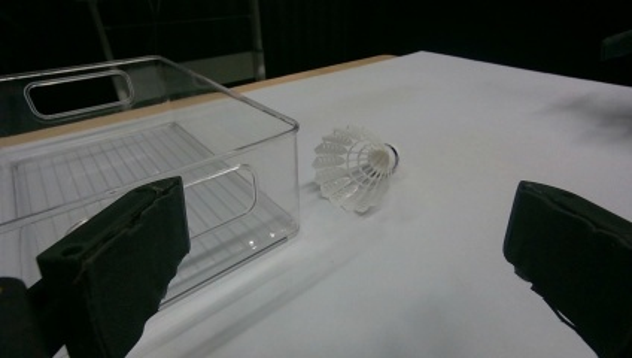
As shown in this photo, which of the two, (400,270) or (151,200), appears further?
(400,270)

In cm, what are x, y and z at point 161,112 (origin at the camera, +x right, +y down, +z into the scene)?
(-18.2, -7.9, 38.0)

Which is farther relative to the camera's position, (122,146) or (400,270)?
(122,146)

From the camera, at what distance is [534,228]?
78mm

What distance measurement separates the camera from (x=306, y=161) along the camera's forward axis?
1.002ft

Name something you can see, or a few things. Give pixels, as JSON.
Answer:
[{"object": "shuttlecock", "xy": [355, 169]}]

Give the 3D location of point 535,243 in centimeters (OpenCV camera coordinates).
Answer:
(5.3, 1.6, 7.8)

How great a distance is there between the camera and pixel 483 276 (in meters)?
0.19

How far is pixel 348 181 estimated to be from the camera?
27.1cm

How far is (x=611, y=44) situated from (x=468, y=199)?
299 mm

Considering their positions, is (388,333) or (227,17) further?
(227,17)

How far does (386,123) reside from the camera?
38.5 centimetres

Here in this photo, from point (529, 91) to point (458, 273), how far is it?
42.4 centimetres

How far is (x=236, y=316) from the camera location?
169 mm

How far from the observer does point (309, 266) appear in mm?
198

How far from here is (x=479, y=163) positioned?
1.003 ft

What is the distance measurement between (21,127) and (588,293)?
0.44m

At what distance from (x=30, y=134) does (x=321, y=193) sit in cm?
30.8
